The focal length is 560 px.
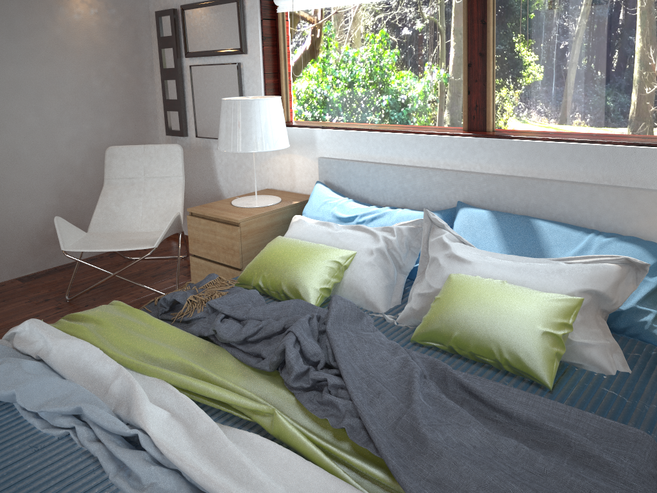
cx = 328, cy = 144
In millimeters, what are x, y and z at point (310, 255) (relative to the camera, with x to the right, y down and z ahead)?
(-75, 455, 2311)

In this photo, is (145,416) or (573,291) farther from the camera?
(573,291)

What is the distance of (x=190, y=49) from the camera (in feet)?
12.6

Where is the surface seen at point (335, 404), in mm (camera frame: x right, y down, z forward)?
(17, 642, 1388)

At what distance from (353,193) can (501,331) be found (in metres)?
1.44

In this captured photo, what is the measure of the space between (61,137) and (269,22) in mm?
1593

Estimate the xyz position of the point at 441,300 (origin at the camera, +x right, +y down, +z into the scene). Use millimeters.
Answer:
(384, 526, 1897)

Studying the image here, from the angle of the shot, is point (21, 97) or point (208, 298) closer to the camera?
point (208, 298)

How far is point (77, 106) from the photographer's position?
12.4ft

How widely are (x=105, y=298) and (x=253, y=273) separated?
127 cm

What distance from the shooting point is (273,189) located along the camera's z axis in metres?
3.52

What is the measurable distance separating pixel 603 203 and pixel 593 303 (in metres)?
0.52

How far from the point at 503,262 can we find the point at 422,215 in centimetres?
65

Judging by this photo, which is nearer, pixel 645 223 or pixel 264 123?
pixel 645 223

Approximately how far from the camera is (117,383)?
1.62 meters

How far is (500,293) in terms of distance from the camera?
180 cm

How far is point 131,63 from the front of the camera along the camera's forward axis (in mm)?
4063

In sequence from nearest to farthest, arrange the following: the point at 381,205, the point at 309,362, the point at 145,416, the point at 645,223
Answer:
1. the point at 145,416
2. the point at 309,362
3. the point at 645,223
4. the point at 381,205

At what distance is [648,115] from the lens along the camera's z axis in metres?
2.24

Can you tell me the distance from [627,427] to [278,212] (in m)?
1.98

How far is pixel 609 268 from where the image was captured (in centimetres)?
188

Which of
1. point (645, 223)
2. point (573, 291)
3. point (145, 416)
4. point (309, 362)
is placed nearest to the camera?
point (145, 416)

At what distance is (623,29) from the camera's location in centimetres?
226
